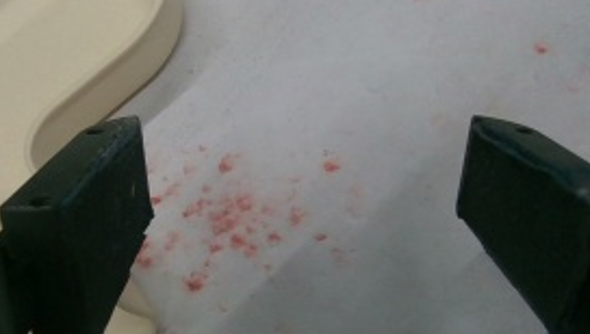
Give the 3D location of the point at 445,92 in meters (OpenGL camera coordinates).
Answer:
(0.043, 0.022, -0.138)

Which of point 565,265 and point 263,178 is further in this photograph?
point 263,178

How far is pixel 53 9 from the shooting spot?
0.194m

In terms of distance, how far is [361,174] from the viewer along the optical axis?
0.133m

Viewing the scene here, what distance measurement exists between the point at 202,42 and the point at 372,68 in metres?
0.062

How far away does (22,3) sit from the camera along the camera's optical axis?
200mm

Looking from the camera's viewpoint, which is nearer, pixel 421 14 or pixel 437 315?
pixel 437 315

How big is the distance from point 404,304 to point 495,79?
0.069 m

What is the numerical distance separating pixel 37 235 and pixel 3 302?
0.48 inches

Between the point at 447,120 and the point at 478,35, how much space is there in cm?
3.0

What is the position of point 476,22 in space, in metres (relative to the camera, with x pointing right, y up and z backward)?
(0.055, 0.044, -0.146)

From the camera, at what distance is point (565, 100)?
0.129 m

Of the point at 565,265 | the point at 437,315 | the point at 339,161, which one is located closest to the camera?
the point at 565,265

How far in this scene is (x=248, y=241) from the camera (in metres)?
0.132

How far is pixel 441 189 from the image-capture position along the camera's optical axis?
0.126 meters

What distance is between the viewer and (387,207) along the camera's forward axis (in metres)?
0.127

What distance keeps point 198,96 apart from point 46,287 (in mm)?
96

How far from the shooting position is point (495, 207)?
91 millimetres

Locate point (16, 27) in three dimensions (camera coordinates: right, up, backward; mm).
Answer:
(-117, 59, -194)

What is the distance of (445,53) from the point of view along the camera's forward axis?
144 mm

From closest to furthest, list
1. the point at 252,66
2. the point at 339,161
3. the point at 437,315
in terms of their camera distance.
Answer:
the point at 437,315, the point at 339,161, the point at 252,66

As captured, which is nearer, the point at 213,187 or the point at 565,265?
the point at 565,265
